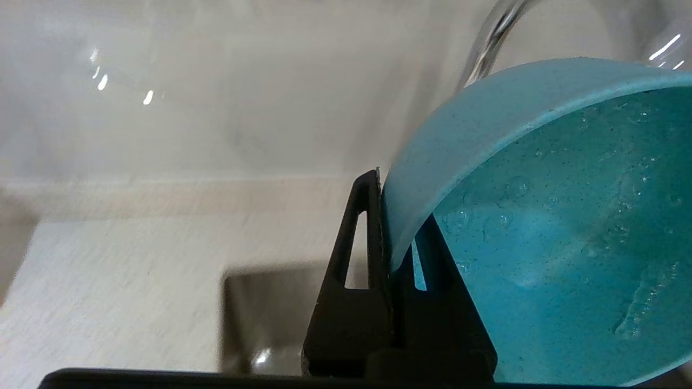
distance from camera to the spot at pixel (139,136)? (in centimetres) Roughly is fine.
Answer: roughly 41 cm
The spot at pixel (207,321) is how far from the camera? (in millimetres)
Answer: roughly 347 mm
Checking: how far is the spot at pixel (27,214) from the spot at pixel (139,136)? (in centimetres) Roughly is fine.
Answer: roughly 17 cm
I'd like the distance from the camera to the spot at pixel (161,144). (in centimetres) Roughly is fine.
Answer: roughly 42 cm
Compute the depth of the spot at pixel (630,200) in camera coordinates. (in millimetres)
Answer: roughly 135 mm
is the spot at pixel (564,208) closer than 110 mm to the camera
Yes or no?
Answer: no
